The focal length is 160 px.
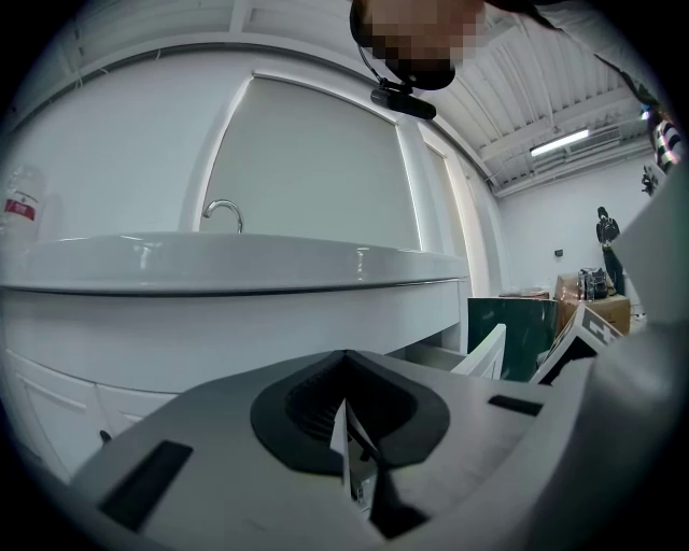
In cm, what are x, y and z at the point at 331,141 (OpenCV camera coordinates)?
(-9.6, -98.8, 101.5)

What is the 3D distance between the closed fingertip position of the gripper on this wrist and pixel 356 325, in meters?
0.081

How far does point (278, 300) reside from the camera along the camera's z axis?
0.483 ft

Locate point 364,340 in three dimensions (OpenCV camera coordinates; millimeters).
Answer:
(26, 84, 194)

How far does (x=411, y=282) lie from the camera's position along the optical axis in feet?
0.774

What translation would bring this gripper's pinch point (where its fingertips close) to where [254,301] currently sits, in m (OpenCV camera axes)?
(-0.089, -0.028, 0.026)

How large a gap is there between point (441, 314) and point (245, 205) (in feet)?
3.034

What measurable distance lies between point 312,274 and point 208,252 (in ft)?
0.299

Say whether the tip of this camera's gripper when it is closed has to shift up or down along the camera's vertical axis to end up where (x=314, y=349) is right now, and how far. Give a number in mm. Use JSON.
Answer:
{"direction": "down", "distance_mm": 27}

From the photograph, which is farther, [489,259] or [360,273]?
[489,259]

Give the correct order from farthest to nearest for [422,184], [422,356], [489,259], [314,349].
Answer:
1. [489,259]
2. [422,184]
3. [422,356]
4. [314,349]

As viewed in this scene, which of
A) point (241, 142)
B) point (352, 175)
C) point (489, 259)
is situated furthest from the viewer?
point (489, 259)

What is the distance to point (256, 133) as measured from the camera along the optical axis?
2.505ft

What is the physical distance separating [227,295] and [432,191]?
5.382 ft

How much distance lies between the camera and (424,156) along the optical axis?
4.382 feet

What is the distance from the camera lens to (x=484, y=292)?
164.4 centimetres

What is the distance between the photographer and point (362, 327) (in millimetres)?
194

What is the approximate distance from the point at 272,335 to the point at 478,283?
234.8cm

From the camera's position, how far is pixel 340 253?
16.9 cm

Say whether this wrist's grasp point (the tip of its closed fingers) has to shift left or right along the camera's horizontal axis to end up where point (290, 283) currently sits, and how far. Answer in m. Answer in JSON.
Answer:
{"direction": "left", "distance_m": 0.055}

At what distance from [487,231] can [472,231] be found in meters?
0.820

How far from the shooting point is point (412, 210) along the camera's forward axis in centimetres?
134.3

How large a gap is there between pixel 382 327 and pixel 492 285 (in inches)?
118.31

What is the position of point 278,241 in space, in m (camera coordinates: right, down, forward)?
(-0.058, -0.028, 0.136)

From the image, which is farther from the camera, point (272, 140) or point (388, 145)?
point (388, 145)

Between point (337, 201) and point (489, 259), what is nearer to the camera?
point (337, 201)

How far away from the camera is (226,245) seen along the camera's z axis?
11.3cm
